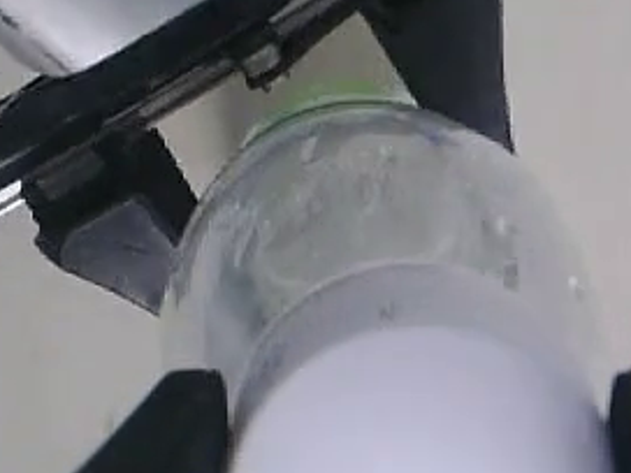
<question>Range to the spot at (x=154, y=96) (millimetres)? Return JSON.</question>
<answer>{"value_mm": 232}</answer>
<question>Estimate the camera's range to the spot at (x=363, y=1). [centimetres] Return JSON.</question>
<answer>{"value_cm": 22.8}</answer>
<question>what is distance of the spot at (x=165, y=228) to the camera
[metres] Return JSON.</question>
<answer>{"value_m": 0.231}</answer>
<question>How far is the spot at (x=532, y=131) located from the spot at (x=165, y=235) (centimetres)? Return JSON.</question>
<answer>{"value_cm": 15.2}</answer>
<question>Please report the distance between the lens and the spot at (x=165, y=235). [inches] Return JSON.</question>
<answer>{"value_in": 9.1}</answer>
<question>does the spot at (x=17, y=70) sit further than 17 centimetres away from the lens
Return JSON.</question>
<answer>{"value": true}</answer>
